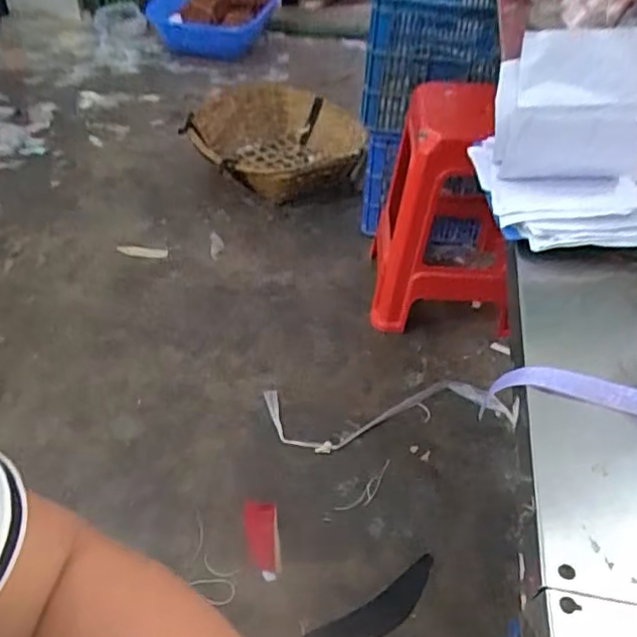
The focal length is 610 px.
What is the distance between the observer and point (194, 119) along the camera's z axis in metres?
2.265

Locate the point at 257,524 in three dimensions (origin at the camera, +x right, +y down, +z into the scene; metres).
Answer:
(-0.124, 0.418, 1.160)

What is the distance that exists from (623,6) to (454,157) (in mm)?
447

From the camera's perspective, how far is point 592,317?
615mm

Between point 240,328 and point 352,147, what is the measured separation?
0.810 m

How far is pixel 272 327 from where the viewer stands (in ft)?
5.318

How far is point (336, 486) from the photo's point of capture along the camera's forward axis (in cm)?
123.7

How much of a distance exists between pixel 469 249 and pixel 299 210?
59.2 cm

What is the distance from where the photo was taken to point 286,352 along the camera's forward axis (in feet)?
5.043

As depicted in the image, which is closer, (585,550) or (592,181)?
(585,550)

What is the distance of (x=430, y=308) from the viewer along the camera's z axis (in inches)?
63.40

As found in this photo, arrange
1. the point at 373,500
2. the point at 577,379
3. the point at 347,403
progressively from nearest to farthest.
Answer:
the point at 577,379 → the point at 373,500 → the point at 347,403

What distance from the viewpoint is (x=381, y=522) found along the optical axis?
116.8cm

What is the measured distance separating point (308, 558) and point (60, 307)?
0.998 m

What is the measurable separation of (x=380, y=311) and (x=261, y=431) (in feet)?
1.558

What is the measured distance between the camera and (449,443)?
1.319 meters

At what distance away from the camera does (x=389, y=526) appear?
3.804 ft

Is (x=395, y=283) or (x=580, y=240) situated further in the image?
(x=395, y=283)

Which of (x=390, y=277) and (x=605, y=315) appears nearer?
(x=605, y=315)

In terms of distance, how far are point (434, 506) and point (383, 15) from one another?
1.166 meters

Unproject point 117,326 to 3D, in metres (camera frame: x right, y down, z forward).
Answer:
(-0.509, 0.033, 1.550)

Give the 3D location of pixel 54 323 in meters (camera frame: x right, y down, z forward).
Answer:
(-0.703, 0.026, 1.634)

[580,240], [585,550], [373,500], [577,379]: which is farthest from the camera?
[373,500]
